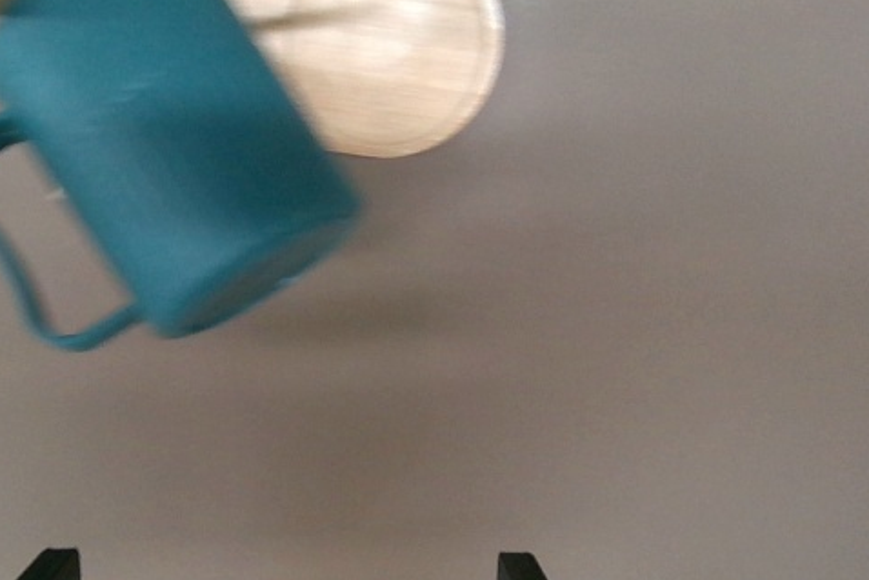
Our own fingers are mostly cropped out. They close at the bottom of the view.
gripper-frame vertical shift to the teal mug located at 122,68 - Up by 12.1 centimeters
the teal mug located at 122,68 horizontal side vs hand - Left
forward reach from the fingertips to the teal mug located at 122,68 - 3.2 centimeters
